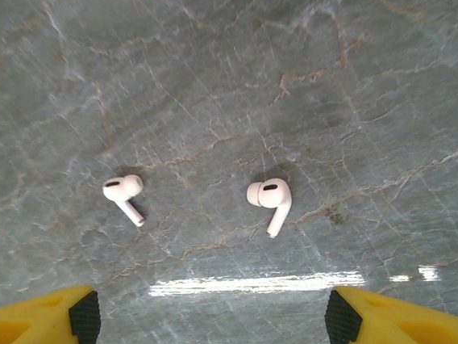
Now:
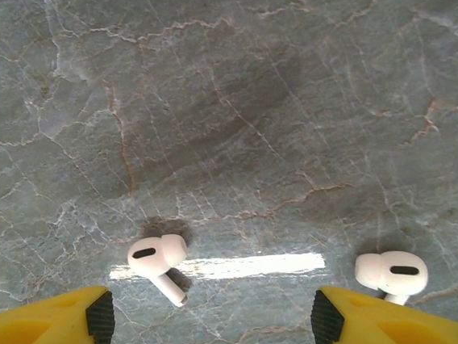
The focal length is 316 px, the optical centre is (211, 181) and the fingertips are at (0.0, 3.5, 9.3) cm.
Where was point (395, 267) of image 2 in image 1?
[266, 186]
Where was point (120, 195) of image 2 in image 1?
[103, 151]
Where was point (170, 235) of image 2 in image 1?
[131, 175]
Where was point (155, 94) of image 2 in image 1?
[120, 85]
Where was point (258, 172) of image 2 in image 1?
[182, 130]
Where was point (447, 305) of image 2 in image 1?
[319, 223]
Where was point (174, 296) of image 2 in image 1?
[136, 218]
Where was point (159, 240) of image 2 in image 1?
[123, 177]
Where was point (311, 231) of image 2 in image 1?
[220, 169]
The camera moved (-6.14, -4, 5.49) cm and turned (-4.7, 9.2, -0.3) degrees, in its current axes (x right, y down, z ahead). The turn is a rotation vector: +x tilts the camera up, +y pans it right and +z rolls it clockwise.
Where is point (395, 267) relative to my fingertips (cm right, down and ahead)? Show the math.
Match in image 1: (266, 186)
Lens distortion: small
Corrected for the turn = (266, 186) rotated by (4.7, -9.2, 0.3) degrees = (215, 160)
Shift in x = 215 - 395 = -180 px
Pixels from centre = 215 - 211 = 4 px
Depth = (focal length * move right - pixels from centre * move ahead) / shift = (316 * (-6.14) - 4 * 5.49) / (-180) = (-1940.24 - 21.96) / (-180) = -1962.2 / (-180) = 10.9 cm
Right of the camera = (x - centre x) * depth / focal length = (395 - 211) * 10.9 / 316 = 6.3 cm
Down from the camera = (y - centre y) * depth / focal length = (267 - 181) * 10.9 / 316 = 3.0 cm
Offset = (right, down, depth) - fingertips = (6.3, 3.0, 10.9) - (0.0, 3.5, 9.3) = (6.3, -0.5, 1.6) cm
Would closing now pinch that exact spot? no
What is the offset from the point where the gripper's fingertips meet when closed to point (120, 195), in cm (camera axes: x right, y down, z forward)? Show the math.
Match in image 1: (103, 151)
Lens distortion: small
Corrected for the turn = (103, 151) rotated by (4.7, -9.2, 0.3) degrees = (41, 121)
Shift in x = 41 - 120 = -79 px
Pixels from centre = 41 - 211 = -170 px
Depth = (focal length * move right - pixels from centre * move ahead) / shift = (316 * (-6.14) - (-170) * 5.49) / (-79) = (-1940.24 - (-933.3)) / (-79) = -1006.94 / (-79) = 12.7 cm
Right of the camera = (x - centre x) * depth / focal length = (120 - 211) * 12.7 / 316 = -3.7 cm
Down from the camera = (y - centre y) * depth / focal length = (195 - 181) * 12.7 / 316 = 0.6 cm
Offset = (right, down, depth) - fingertips = (-3.7, 0.6, 12.7) - (0.0, 3.5, 9.3) = (-3.7, -2.9, 3.4) cm
Would closing now pinch that exact spot? no
